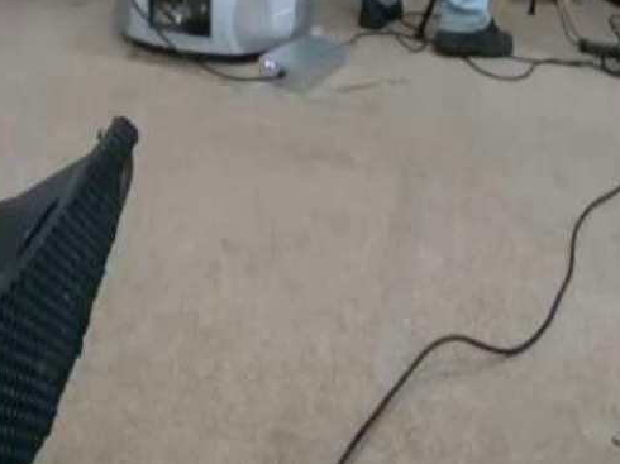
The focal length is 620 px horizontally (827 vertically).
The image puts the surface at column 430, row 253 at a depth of 0.96m.
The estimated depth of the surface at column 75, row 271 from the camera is 0.10m.
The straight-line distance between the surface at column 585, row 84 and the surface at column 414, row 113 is 0.56m.
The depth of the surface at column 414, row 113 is 1.37m.
